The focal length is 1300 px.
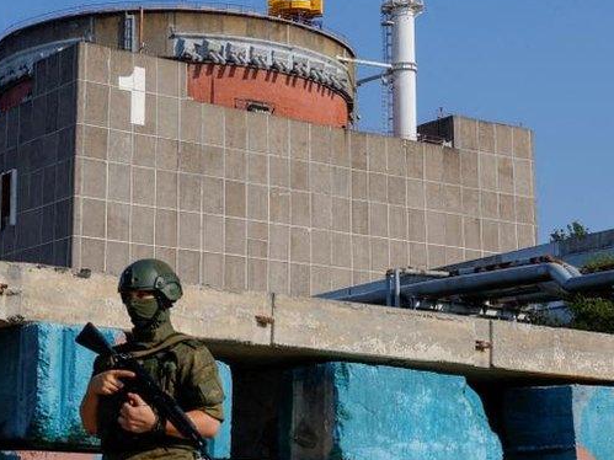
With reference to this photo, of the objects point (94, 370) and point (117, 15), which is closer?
point (94, 370)

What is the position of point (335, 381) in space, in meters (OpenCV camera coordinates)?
(0.13, 0.69, 6.00)

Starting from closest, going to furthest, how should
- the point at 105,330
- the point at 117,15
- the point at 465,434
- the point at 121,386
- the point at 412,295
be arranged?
the point at 121,386 < the point at 105,330 < the point at 465,434 < the point at 412,295 < the point at 117,15

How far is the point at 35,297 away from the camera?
17.1 ft

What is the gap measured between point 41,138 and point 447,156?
1714 cm

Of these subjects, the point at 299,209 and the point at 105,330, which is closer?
the point at 105,330

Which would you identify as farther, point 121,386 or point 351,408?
point 351,408

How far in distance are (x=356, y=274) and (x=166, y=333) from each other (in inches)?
1778

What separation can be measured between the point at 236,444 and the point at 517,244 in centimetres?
5015

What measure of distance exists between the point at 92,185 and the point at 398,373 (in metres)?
37.8

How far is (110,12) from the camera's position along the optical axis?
47.9 m

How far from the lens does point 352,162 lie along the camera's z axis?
164 feet

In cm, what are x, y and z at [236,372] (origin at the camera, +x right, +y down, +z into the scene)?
(-35, 70, 643)

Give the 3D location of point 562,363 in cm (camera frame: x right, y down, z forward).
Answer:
(134, 70, 695)

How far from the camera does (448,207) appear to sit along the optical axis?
52900 millimetres

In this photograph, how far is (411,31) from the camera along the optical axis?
51.0m

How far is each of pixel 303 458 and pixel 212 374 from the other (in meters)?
1.79

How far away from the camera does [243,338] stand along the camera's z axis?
5.73 m

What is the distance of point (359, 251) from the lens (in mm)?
49800

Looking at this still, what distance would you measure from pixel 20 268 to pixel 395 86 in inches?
1852

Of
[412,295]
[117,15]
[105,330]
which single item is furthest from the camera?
[117,15]

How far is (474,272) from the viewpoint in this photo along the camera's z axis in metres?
37.3

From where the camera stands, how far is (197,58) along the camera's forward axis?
4728 cm
